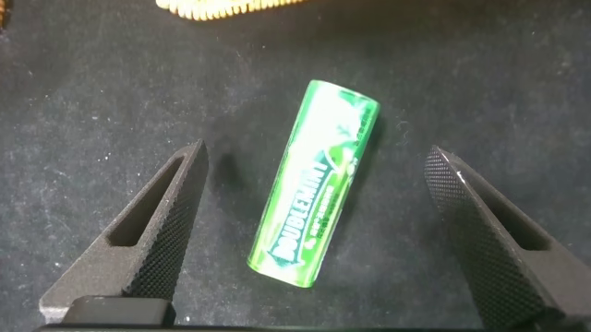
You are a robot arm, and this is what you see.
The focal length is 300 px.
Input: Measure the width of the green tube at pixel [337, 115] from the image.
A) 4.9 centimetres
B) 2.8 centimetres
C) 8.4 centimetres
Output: B
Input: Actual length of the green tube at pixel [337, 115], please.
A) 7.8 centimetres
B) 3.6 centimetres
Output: A
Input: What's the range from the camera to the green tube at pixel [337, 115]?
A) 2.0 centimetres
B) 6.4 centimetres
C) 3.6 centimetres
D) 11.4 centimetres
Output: D
